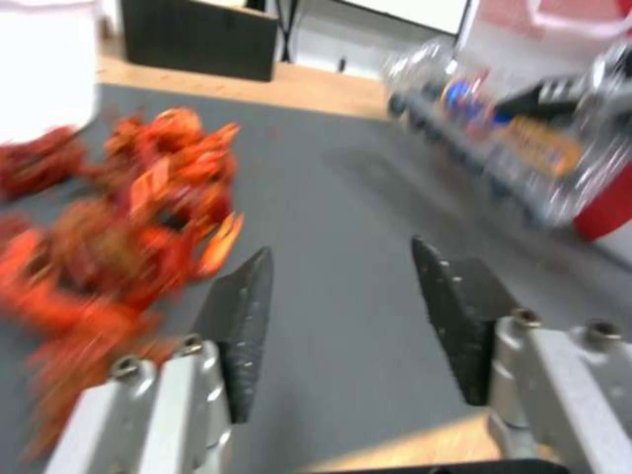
1. Who is nearer to the camera, the spot at pixel (33, 403) or the spot at pixel (553, 147)?
A) the spot at pixel (553, 147)
B) the spot at pixel (33, 403)
B
2. Quick sanity check: the container at (500, 139) more than 50 centimeters out from the camera?
A) No
B) Yes
A
3. Is the spot at pixel (395, 84) at less than 60 centimeters from the camera?
A) Yes
B) No
A
4. In the actual world, the spot at pixel (519, 149) is how far from the container at (500, 139) (centimetres)?
1.6 centimeters
5. In three-dimensional space, how far apart are the spot at pixel (395, 84) and the spot at pixel (553, 147)?
A) 7.4 centimeters
B) 14.3 centimeters
B
